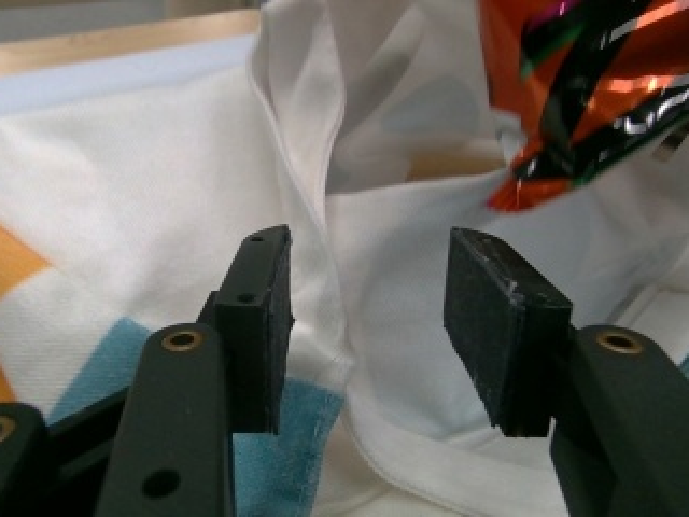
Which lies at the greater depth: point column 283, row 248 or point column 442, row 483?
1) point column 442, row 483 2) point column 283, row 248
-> 1
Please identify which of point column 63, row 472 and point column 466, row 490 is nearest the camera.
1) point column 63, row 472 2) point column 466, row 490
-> 1
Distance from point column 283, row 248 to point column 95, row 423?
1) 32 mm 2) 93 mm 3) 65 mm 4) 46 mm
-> 4
